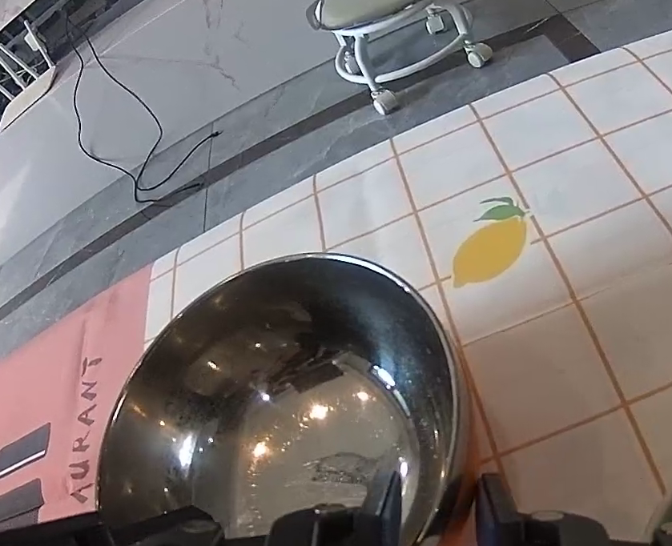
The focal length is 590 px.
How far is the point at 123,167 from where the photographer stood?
1406 millimetres

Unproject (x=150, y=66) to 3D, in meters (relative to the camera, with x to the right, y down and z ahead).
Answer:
(-0.418, -0.457, 1.230)

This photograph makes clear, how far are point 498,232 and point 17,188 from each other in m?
1.467

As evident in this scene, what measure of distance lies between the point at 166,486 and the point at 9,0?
1563 millimetres

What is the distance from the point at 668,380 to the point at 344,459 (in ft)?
0.368

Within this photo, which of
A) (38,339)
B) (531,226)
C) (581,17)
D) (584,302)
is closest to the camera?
(584,302)

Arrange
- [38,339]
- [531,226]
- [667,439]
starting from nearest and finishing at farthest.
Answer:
[667,439], [531,226], [38,339]

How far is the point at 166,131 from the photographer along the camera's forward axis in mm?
1353

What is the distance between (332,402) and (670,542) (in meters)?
0.124

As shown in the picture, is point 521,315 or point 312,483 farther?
point 521,315

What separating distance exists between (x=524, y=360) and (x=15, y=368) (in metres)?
0.354

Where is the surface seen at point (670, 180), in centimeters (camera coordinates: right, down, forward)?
(14.1, -4.3, 22.7)

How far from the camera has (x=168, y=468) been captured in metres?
0.183

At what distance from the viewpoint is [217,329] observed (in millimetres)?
192

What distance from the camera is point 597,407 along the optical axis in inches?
7.37

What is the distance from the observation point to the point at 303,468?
0.179 m

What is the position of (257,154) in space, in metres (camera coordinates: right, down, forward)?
(-0.158, -0.234, 1.173)

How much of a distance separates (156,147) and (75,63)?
0.962ft

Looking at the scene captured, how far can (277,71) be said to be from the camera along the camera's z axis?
128.3 centimetres

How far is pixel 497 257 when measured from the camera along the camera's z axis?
9.67 inches

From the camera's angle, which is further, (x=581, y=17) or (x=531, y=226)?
(x=581, y=17)

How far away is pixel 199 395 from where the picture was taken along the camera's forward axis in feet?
0.634

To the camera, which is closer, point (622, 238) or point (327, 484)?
point (327, 484)
